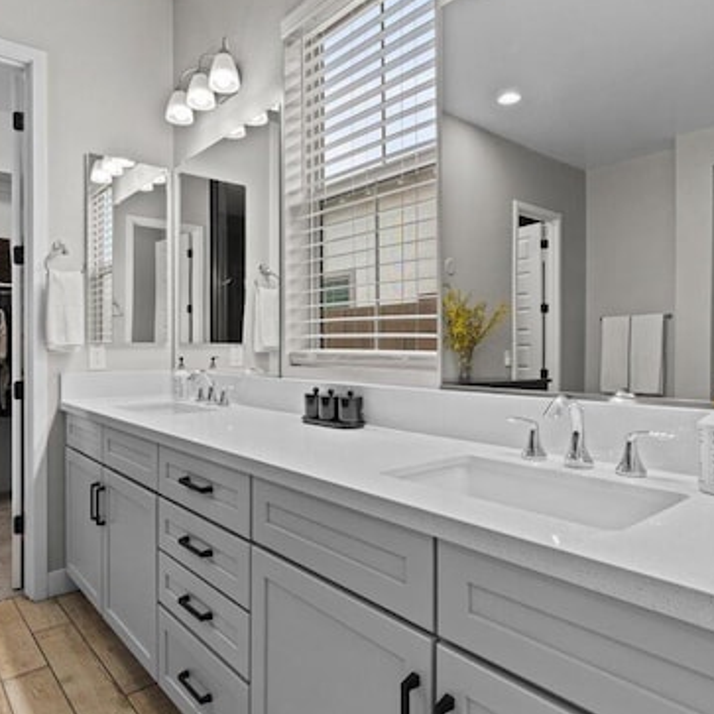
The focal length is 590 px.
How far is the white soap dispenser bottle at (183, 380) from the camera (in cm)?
268.7
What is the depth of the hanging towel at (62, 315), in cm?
255.1
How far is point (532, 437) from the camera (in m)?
1.29
